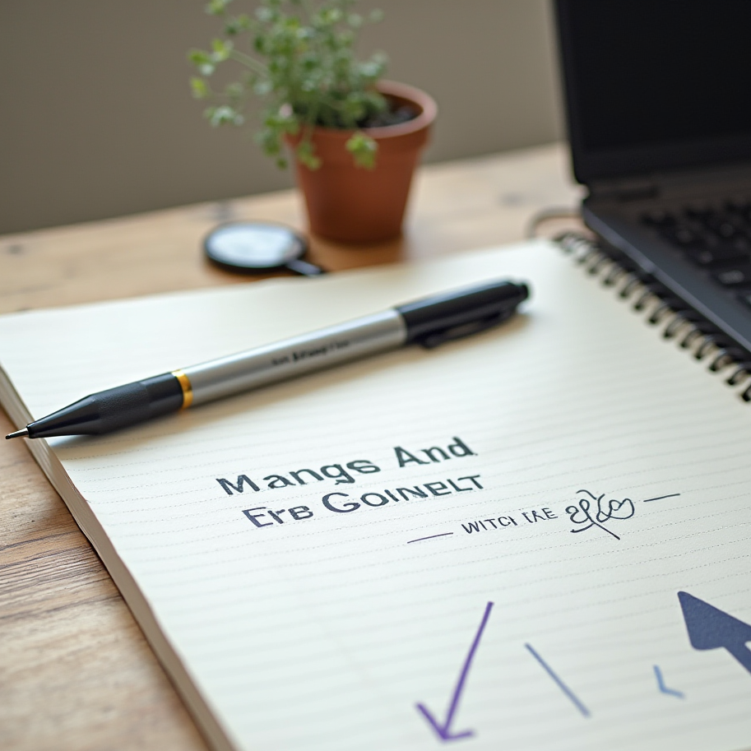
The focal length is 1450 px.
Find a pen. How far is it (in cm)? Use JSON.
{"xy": [288, 360], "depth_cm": 38.8}
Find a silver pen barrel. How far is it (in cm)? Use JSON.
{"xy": [293, 356], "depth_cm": 38.9}
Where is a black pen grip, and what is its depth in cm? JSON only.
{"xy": [113, 408], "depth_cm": 36.1}
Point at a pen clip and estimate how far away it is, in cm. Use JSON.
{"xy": [465, 328], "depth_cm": 42.0}
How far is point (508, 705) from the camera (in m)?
0.300
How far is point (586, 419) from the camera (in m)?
0.381
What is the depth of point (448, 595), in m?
0.323
